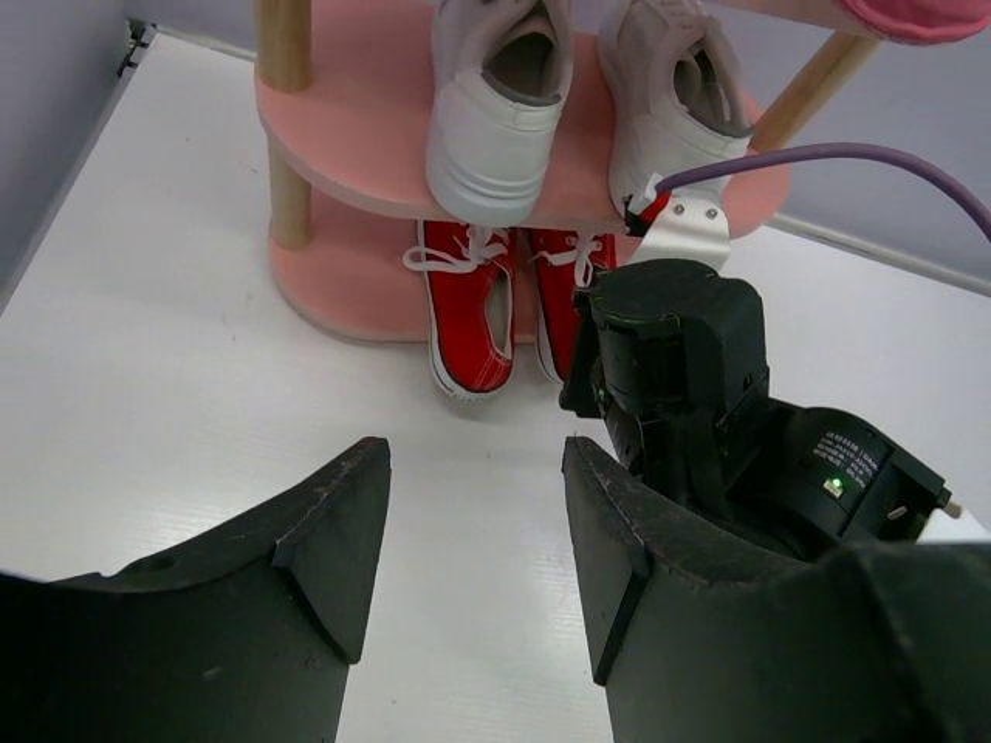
How far sideways must you move the gripper to be aligned with the wooden shelf post @ 284,65, in inches?
Roughly 4.6 inches left for the wooden shelf post @ 284,65.
The red canvas sneaker @ 569,256: nearer than 9 inches to the end effector's fingertips? Answer yes or no.
No.
How far away from the fingertips is the shoe @ 504,54, in inches?
The fingertips are 10.8 inches from the shoe @ 504,54.
What distance along the pointing axis separates the jaws from the wooden shelf post @ 284,65, in inches?
That'd be 10.9 inches.
